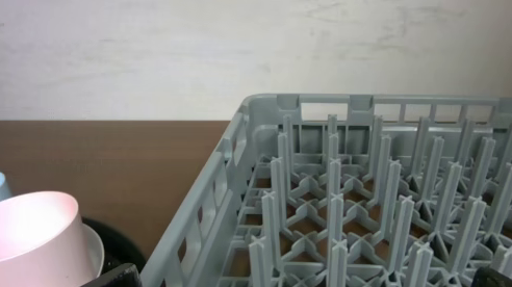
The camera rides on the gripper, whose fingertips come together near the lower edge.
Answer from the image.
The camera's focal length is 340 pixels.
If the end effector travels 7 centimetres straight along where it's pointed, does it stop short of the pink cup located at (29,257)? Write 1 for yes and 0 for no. 1
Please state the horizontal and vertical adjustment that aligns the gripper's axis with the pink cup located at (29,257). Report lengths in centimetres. Left 17 centimetres and down 8 centimetres.
